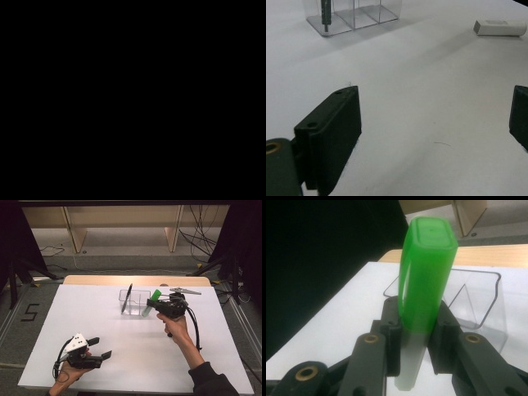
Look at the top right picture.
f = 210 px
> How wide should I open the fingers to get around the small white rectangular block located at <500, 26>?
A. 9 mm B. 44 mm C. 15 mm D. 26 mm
D
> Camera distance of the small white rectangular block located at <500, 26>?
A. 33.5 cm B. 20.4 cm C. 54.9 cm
A
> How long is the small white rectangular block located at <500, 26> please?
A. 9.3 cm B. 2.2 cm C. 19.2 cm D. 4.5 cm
A
